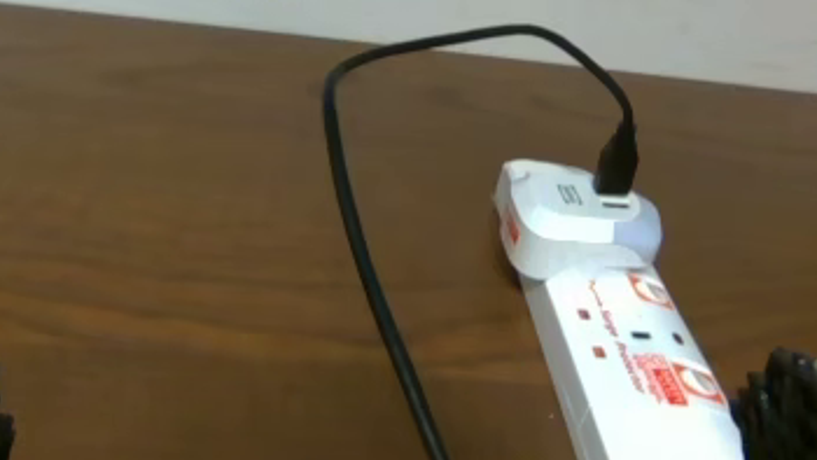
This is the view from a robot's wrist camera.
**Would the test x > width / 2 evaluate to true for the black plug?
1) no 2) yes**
2)

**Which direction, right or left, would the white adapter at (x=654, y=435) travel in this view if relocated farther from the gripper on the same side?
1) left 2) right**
2)

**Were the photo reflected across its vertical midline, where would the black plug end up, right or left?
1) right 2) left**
2)

